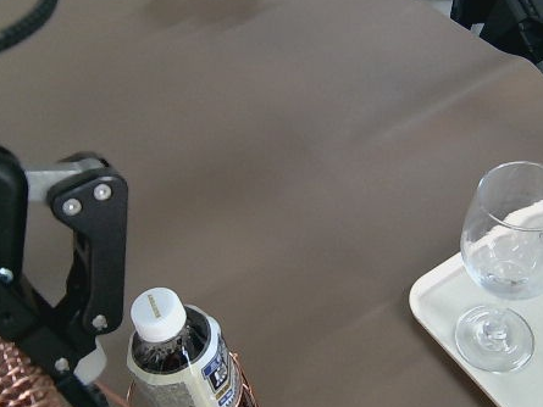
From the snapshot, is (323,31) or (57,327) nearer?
(57,327)

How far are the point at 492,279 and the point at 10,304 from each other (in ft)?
1.01

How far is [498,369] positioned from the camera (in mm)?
485

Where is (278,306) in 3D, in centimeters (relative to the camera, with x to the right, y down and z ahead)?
(0.8, 10.6, 57.8)

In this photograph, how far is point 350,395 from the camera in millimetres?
501

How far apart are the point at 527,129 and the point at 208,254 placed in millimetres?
416

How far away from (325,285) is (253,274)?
0.266ft

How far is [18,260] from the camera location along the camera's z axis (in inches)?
8.57

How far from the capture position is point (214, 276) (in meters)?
0.62

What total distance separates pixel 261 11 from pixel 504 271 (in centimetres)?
74.1

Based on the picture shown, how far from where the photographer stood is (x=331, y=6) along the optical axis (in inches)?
37.76

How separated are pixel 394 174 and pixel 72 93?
54.7 centimetres

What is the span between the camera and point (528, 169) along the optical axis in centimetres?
38.1

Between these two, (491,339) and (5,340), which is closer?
(5,340)

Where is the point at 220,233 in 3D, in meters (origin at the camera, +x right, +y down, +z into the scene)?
(-0.059, 0.035, 0.661)

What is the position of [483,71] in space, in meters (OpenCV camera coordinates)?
(0.294, -0.183, 0.770)

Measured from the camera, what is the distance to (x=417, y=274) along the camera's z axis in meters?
0.57

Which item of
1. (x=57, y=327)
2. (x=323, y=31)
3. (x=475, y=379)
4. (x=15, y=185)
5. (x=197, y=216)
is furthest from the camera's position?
(x=323, y=31)

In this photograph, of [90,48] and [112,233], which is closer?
[112,233]

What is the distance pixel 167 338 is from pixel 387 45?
64.7 centimetres

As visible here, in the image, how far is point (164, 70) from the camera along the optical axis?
3.019 ft

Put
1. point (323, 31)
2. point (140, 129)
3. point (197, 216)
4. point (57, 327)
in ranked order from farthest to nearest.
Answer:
point (323, 31) > point (140, 129) > point (197, 216) > point (57, 327)

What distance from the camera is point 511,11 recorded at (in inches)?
32.29
